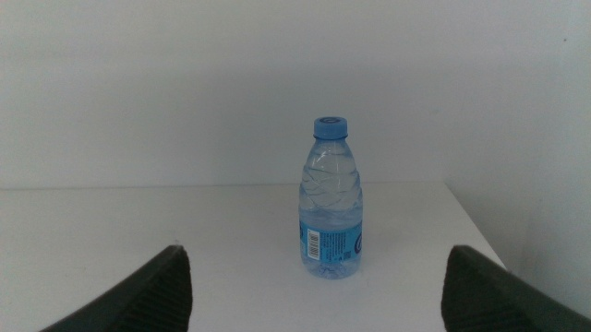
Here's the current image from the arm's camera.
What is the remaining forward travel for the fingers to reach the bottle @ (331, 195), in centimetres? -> 26.1 cm.
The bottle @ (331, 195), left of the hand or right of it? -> Right.
